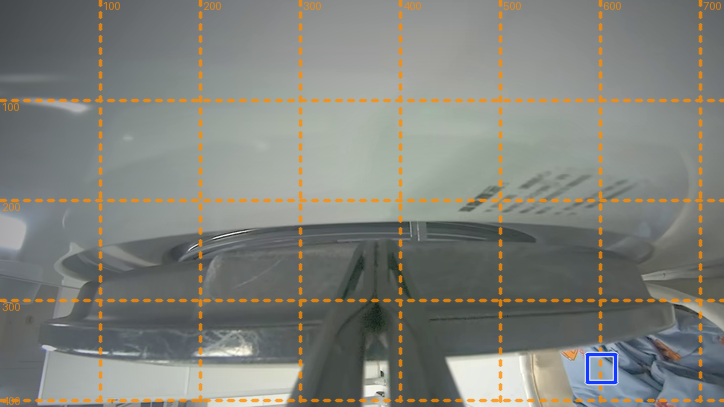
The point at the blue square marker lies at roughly 36.0 cm from the camera.
